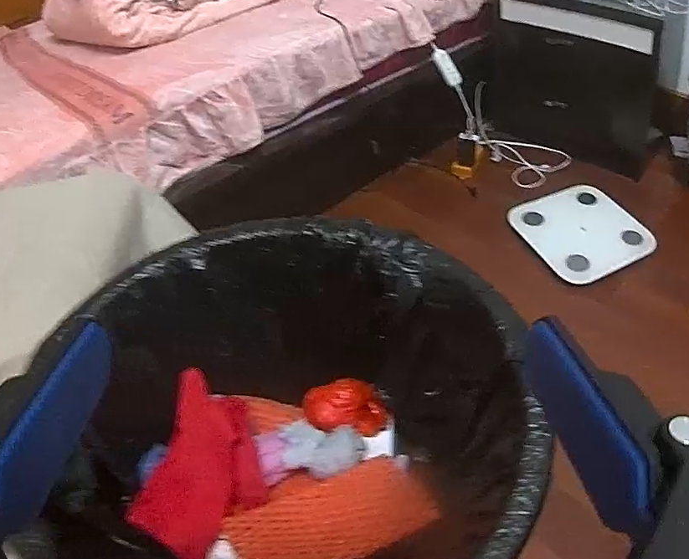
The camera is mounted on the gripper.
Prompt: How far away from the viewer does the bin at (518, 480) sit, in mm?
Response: 236 millimeters.

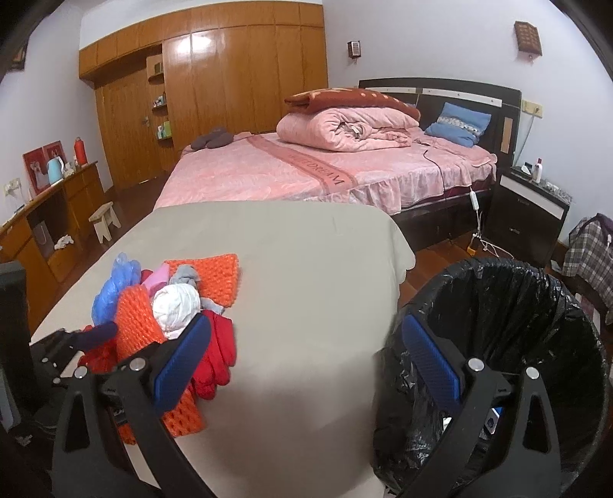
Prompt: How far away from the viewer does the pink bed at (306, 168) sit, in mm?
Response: 868 millimeters.

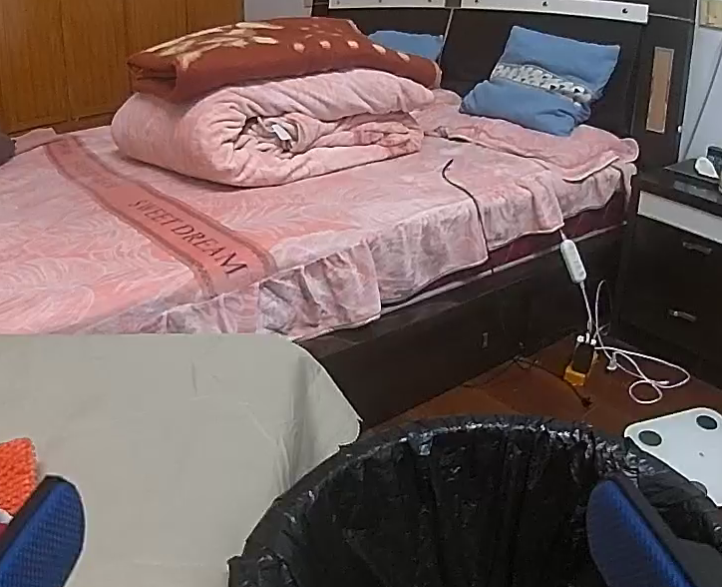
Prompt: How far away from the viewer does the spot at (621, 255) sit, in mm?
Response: 1518 millimeters.

